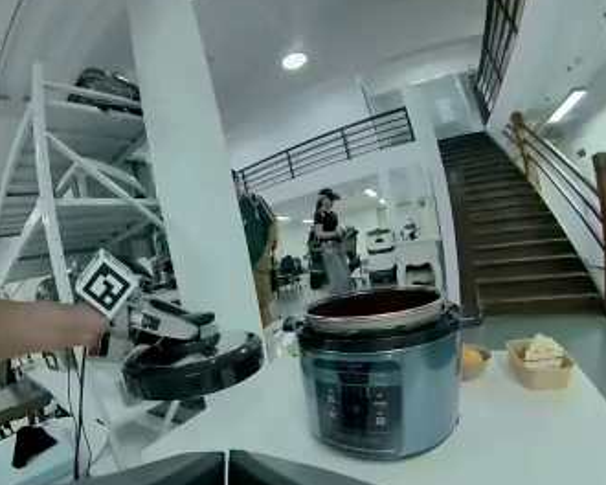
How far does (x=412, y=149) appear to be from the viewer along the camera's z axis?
6.23 metres

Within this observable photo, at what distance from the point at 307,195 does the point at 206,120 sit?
6400 mm

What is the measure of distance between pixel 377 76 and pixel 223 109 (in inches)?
149.79

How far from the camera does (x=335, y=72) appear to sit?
6613 mm

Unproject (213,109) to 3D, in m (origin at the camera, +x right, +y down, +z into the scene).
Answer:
(-0.372, -0.621, 1.226)

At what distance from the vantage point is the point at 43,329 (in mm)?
266

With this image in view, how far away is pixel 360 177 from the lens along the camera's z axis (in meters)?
6.74

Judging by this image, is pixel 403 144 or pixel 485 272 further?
pixel 403 144

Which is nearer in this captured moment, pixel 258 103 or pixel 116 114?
pixel 116 114

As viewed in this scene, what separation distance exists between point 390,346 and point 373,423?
0.331 ft

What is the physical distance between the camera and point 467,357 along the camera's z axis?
1.784 feet

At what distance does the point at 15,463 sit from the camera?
30.6 centimetres

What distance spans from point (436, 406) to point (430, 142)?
9.001ft

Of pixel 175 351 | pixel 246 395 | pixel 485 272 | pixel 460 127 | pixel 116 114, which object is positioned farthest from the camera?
pixel 460 127

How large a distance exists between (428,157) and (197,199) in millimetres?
2397

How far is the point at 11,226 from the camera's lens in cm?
152.1

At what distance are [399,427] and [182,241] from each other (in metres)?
0.98

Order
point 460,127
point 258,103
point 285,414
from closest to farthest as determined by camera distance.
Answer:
point 285,414, point 460,127, point 258,103

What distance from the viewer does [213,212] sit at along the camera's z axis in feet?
3.58

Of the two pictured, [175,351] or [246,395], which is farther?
[246,395]

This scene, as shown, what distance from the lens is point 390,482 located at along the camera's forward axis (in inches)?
11.28

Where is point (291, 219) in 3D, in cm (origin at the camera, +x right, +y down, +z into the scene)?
(-31.5, -63.0, 783.2)

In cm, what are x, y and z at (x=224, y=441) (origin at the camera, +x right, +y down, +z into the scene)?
(-12.9, 36.0, 40.6)
